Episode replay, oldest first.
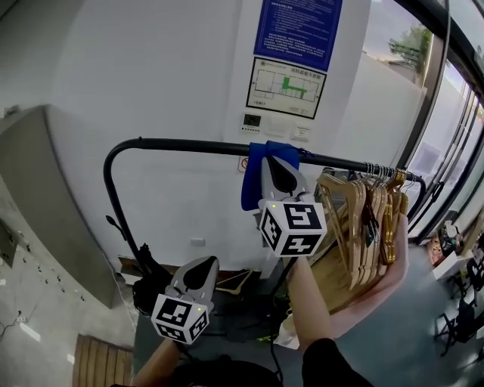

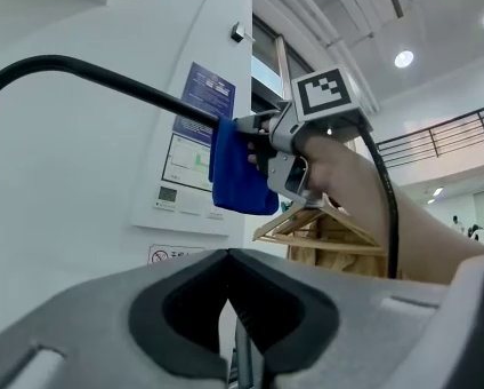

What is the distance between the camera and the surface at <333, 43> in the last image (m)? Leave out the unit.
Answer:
2.442
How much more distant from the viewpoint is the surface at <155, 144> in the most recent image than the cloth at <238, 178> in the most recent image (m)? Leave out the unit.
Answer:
0.340
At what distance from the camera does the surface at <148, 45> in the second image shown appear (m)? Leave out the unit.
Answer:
0.594
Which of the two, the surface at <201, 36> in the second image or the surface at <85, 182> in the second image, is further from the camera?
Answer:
surface at <201, 36> in the second image
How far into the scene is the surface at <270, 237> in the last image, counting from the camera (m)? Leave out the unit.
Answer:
0.598
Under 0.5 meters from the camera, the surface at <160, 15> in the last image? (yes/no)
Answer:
no
